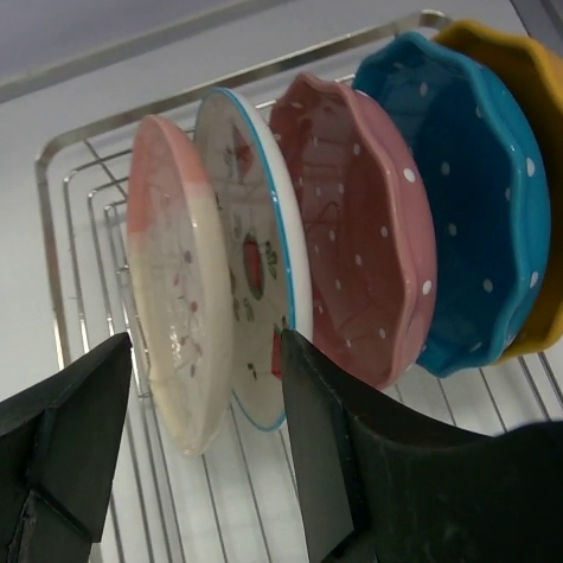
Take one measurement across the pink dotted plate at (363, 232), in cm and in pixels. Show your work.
Physical size ≈ 14.5 cm
Edge pixels: (333, 82), (392, 380)
Size in pixels = √((392 - 333)² + (380 - 82)²) = 304 px
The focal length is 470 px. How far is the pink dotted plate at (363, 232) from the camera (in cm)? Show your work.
Depth = focal length × physical size / size in pixels = 470 × 14.5 / 304 = 22.4 cm
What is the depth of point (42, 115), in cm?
49.2
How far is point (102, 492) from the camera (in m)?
0.109
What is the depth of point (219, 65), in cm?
47.0
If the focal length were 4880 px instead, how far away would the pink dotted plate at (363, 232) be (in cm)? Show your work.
Depth = focal length × physical size / size in pixels = 4880 × 14.5 / 304 = 232.8 cm
